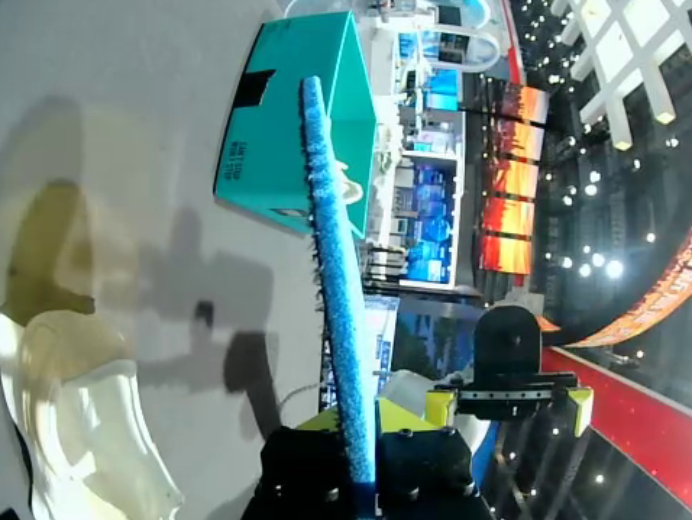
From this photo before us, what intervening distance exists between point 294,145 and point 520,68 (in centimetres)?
807.1

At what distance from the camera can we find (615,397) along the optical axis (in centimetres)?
284.3

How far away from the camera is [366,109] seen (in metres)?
0.636

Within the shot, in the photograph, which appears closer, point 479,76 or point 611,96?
point 611,96

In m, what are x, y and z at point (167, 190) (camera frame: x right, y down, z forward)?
(-0.189, -0.076, 0.278)

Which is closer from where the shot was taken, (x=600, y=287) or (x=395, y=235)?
(x=600, y=287)

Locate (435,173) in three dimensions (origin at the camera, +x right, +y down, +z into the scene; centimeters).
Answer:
(203.2, -207.1, 678.4)

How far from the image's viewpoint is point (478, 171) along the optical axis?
647.8 cm

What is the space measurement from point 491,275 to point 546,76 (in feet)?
17.710

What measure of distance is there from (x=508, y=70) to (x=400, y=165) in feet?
12.451

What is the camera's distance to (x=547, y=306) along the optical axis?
19.049ft

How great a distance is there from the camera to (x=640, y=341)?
10.415 ft

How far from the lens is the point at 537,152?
5.950m

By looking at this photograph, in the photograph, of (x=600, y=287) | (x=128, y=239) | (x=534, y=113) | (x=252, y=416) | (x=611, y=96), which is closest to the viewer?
(x=128, y=239)

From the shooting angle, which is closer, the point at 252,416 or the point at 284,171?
the point at 284,171

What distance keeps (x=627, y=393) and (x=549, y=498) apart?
136.76 inches

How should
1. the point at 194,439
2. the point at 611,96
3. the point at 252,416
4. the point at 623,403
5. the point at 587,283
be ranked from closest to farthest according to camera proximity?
the point at 194,439
the point at 252,416
the point at 623,403
the point at 611,96
the point at 587,283

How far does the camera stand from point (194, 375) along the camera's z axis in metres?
0.335

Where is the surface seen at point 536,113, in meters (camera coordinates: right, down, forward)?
(4.429, -3.703, 5.761)

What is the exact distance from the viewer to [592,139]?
4.419 m

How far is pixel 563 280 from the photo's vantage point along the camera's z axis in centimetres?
545.6

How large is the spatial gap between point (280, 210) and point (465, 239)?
6841 millimetres

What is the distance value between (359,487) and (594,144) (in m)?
7.090
